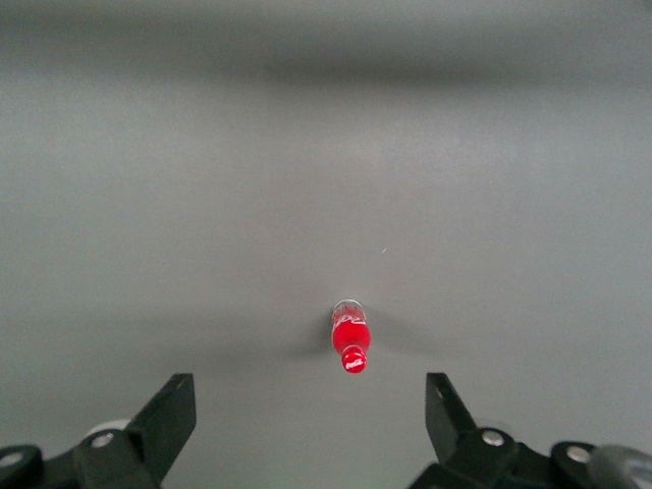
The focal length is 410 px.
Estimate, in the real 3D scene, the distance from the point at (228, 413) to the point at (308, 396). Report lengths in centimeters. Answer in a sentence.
A straight line from the point at (228, 413) to the point at (308, 396) would be 13.4 centimetres long.

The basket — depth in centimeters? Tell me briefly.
I can't spot any basket.

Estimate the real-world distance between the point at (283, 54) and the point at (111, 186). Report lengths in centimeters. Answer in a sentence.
The 3D distance between the point at (283, 54) and the point at (111, 186) comes to 32.3 centimetres.

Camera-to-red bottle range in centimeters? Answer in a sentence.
Looking through the camera, the red bottle is about 53.1 centimetres away.

